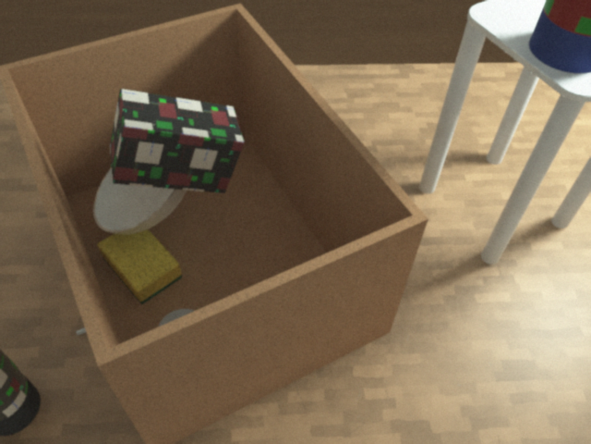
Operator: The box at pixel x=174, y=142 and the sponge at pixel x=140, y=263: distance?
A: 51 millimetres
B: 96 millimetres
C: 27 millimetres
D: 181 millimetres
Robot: D
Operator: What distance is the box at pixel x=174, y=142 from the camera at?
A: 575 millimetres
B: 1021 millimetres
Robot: A
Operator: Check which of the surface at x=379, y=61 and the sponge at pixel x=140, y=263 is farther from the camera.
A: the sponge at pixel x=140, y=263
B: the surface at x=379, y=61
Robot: B
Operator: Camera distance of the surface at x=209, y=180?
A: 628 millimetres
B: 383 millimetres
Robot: A
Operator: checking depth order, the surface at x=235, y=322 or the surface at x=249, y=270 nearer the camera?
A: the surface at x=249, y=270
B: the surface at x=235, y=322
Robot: B
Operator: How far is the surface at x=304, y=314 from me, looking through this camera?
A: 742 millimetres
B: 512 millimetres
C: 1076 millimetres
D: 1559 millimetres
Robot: B
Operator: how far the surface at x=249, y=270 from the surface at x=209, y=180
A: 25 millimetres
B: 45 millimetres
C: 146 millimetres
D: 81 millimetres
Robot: C
